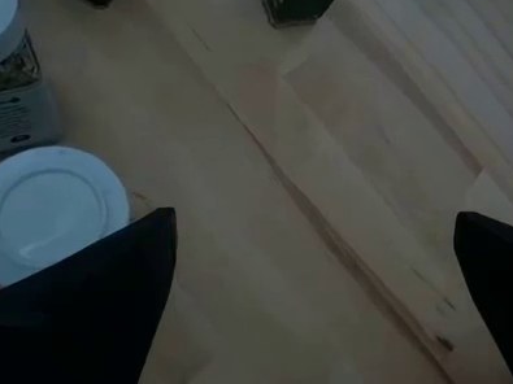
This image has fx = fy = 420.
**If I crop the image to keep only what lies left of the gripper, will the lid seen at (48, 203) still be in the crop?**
Yes.

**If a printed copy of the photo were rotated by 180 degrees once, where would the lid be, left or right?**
Right.

